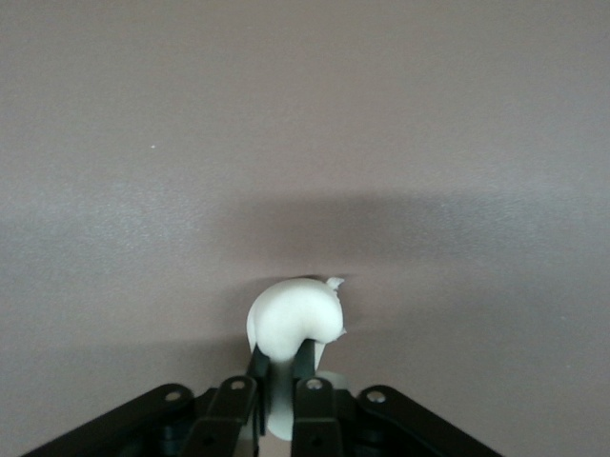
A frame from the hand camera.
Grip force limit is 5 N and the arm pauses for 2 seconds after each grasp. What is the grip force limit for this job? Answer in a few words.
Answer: 5 N
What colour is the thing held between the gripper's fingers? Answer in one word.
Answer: White
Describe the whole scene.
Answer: A black gripper reaches in from the bottom of the picture and pinches a soft-looking, rounded white object with a small ragged bit at its edge. Behind it is a plain grey-brown surface with soft shadows and faint patches of glare.
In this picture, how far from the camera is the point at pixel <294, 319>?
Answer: ~5.7 in
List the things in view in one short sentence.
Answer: There is a black two-fingered gripper, a rounded white object and a plain grey-brown surface.
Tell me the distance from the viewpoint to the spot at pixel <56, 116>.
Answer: ~6.4 in
